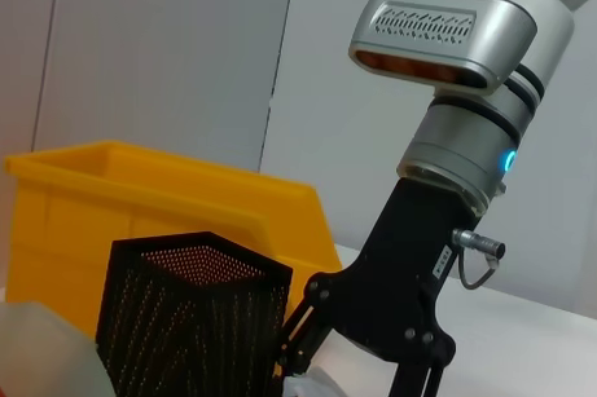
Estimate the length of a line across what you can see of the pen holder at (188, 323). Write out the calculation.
Actual size ≈ 9.6 cm
Edge pixels: (97, 329), (280, 329)
Size in pixels = 280 − 97 = 183 px
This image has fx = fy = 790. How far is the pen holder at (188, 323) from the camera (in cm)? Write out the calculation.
Distance = focal length × actual size ÷ size in pixels = 790 × 9.6 ÷ 183 = 41.4 cm
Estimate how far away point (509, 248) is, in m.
0.91
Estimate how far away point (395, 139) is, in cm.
94.4
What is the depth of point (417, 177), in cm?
44.8
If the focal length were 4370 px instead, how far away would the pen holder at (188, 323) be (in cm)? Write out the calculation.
Distance = focal length × actual size ÷ size in pixels = 4370 × 9.6 ÷ 183 = 229.2 cm
